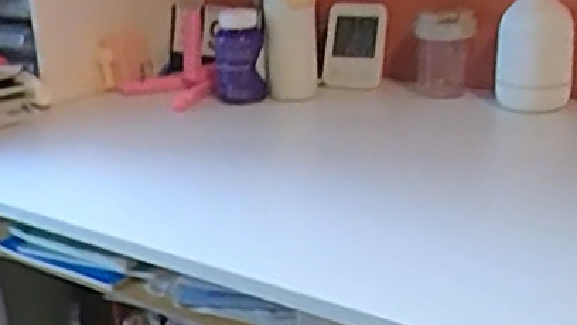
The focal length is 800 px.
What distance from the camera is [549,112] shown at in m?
0.957

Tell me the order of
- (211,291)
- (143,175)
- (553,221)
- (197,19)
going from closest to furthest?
(211,291), (553,221), (143,175), (197,19)

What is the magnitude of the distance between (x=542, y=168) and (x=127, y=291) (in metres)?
0.512

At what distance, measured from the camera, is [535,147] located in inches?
38.22

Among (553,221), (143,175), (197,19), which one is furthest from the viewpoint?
(197,19)

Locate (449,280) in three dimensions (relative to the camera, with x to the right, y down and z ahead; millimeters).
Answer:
(215, 158, 1079)

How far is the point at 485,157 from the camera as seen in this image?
1.023 m

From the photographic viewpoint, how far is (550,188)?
0.965 m

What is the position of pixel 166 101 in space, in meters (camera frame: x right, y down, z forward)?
(-0.174, -0.087, 1.138)

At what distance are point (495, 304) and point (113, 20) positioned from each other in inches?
26.52

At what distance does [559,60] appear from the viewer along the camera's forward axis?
2.941ft

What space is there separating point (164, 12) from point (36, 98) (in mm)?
283

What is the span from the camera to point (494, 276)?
105.2cm

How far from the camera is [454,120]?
3.423 feet

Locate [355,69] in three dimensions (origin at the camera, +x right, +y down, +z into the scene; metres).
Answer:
(0.093, -0.128, 1.106)

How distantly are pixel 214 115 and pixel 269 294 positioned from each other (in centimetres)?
50.5

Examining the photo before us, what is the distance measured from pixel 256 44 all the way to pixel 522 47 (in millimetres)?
344

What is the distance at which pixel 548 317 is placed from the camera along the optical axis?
1.019m

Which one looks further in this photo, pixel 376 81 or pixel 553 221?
pixel 376 81

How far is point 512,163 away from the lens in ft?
3.270

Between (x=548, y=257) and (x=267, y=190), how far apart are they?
0.373 m

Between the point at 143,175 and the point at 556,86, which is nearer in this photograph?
the point at 556,86

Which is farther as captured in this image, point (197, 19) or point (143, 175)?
point (197, 19)
